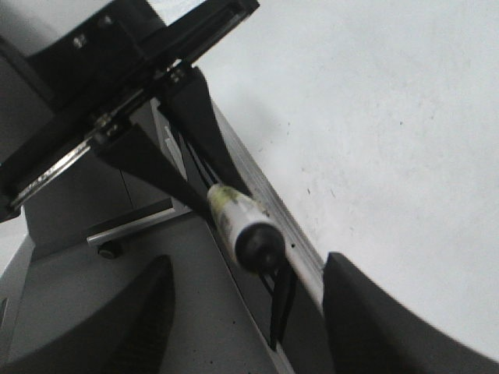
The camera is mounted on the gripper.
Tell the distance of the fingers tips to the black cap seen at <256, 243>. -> about 0.012 metres
